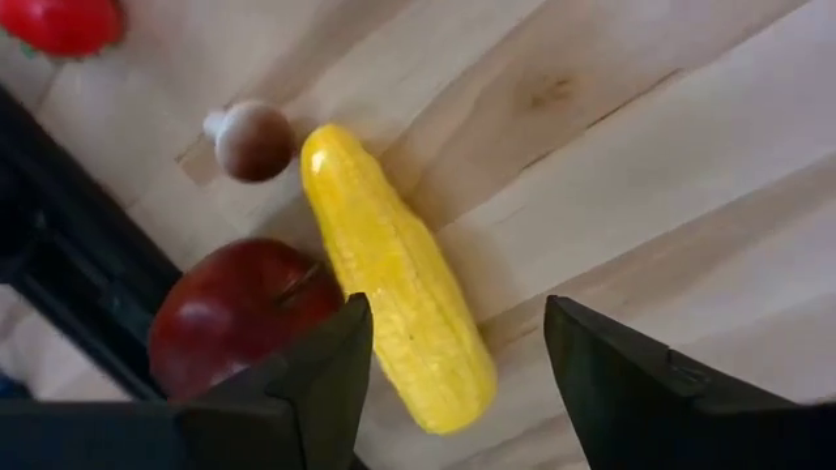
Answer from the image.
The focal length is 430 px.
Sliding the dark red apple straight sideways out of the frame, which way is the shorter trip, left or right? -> left
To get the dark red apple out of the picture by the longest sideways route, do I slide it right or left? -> right
